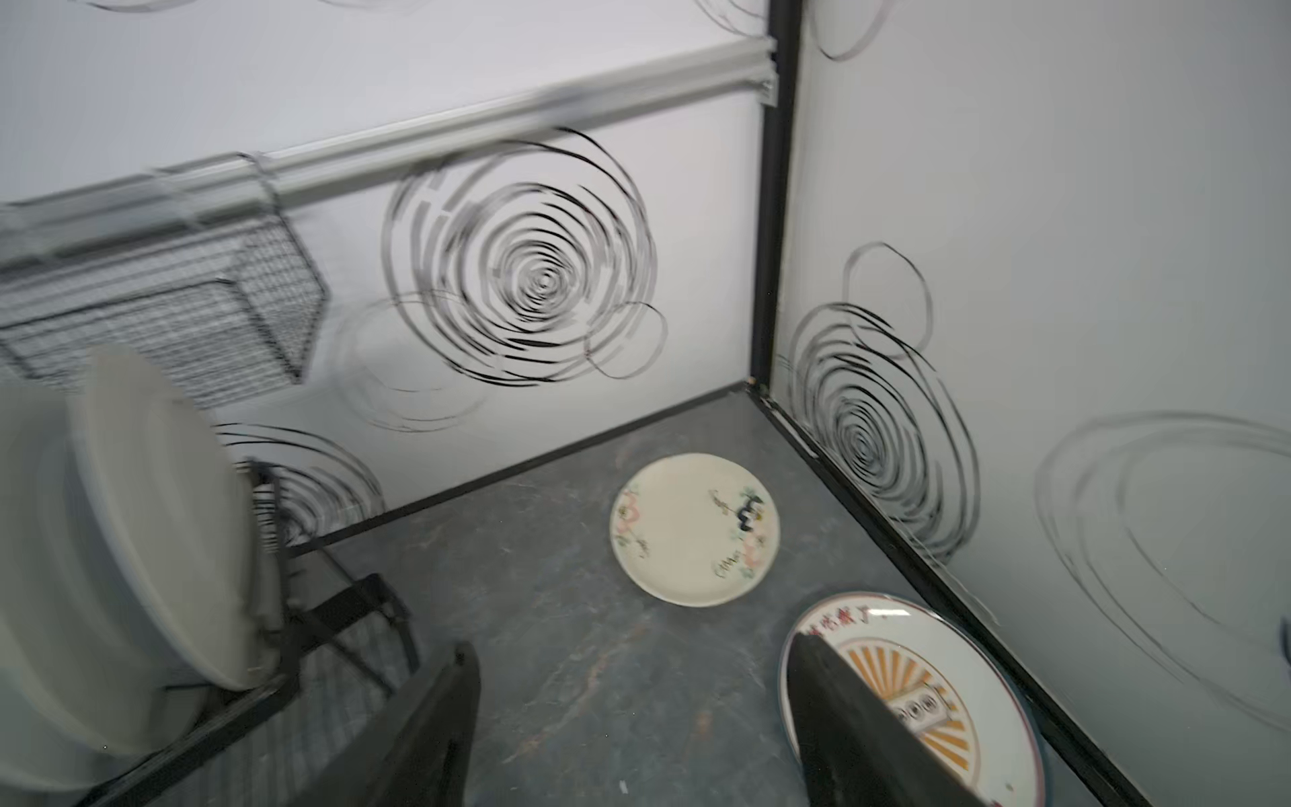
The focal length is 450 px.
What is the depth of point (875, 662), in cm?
41.4
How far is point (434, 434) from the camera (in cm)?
63.8
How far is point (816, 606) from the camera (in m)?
0.447
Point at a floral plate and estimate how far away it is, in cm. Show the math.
Position in the image: (694, 526)
Endpoints: (637, 472), (753, 588)
Size in the image = sqrt((753 - 637)^2 + (588 - 472)^2) = 164 px
Physical size: about 19.3 cm
Distance from the camera = focal length * physical size / size in the image = 450 * 19.3 / 164 = 53.0 cm
